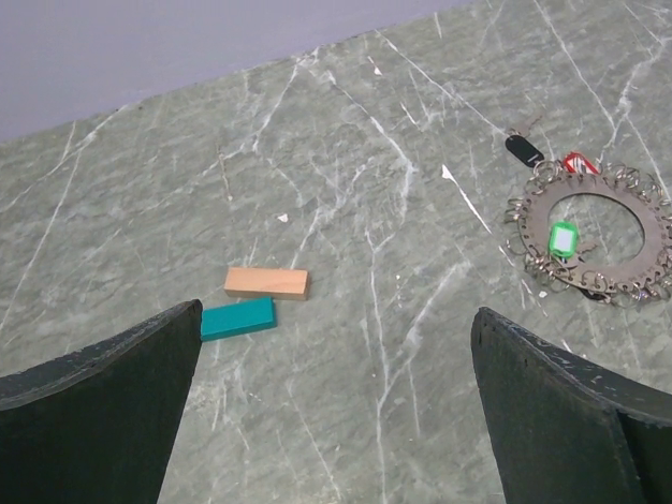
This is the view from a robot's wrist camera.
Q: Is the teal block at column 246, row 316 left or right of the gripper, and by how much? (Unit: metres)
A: 0.090 to the left
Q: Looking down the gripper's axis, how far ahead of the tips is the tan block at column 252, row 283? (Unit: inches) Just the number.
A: 6.6
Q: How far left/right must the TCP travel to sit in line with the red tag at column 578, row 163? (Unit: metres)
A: 0.237 to the right
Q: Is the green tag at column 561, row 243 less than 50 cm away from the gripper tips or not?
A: Yes
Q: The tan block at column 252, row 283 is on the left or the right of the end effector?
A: left
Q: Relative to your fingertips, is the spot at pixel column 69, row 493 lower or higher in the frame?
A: Lower
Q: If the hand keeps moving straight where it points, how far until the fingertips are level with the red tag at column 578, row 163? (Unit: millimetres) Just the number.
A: 305
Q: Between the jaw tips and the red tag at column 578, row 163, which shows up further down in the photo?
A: The jaw tips
